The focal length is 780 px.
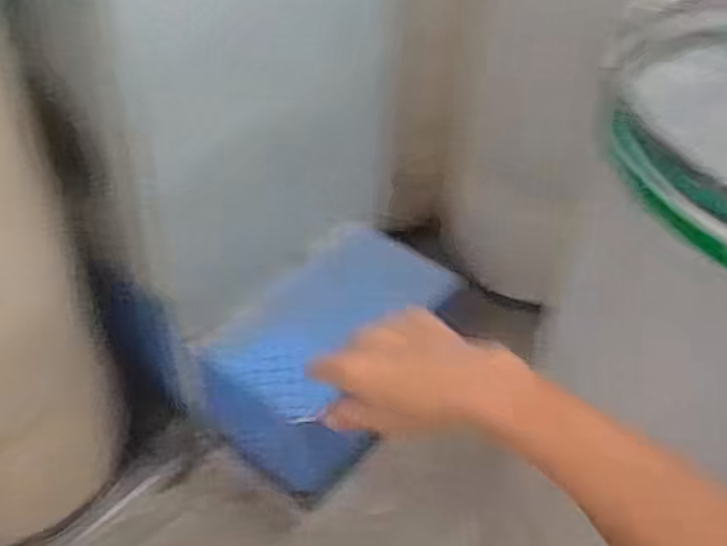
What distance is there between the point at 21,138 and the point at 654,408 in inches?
41.84

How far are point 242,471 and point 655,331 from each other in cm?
88.7

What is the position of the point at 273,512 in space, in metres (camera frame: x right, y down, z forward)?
(-0.175, 0.473, 1.520)

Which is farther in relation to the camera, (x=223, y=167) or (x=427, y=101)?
(x=427, y=101)

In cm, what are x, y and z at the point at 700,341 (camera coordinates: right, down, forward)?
(41.9, 8.7, 95.0)

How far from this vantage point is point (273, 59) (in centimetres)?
150.0

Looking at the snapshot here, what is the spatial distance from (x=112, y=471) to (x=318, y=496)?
1.362 ft

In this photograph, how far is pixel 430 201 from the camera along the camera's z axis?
2.02 meters

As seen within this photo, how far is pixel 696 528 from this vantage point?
387 mm

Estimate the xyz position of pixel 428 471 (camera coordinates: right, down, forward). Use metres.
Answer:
(0.124, 0.374, 1.441)

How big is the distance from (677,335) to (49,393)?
1103mm

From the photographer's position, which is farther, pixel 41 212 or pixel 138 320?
pixel 138 320

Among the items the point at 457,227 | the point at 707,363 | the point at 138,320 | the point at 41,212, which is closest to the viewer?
the point at 707,363

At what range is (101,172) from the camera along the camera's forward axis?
1327mm

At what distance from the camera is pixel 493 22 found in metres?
1.84

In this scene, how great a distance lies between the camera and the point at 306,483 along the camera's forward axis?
1.50m

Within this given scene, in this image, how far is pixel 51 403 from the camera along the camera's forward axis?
1.47 metres

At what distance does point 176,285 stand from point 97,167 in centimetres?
28.9

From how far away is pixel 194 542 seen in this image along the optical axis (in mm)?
1509

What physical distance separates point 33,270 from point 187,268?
27.6cm

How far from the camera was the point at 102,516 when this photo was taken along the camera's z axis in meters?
1.54

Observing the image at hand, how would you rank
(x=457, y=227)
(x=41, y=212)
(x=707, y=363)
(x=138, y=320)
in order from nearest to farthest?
1. (x=707, y=363)
2. (x=41, y=212)
3. (x=138, y=320)
4. (x=457, y=227)

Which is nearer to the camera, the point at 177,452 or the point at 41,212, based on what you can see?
the point at 41,212
